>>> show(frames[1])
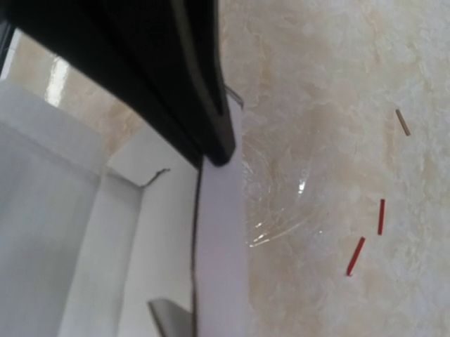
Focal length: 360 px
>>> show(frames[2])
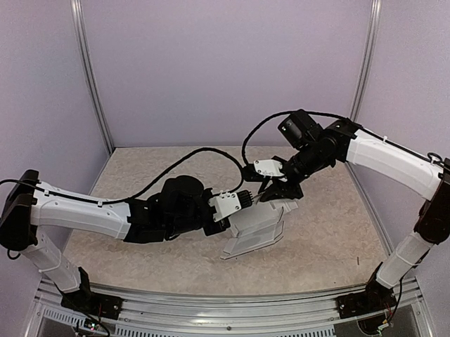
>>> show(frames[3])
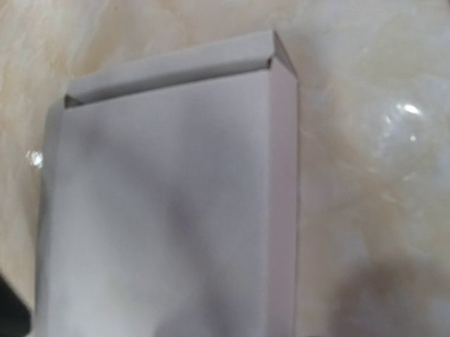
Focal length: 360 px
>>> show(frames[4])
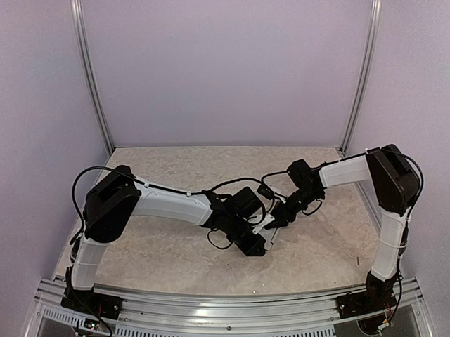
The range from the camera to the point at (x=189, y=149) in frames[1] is 108 millimetres.
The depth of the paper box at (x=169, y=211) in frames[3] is 92 millimetres.
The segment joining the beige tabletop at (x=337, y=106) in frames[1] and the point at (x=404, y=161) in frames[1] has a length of 92 millimetres.
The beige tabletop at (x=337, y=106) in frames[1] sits 344 millimetres from the camera.
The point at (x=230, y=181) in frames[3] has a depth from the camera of 85 millimetres.
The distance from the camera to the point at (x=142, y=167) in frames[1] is 185 millimetres.
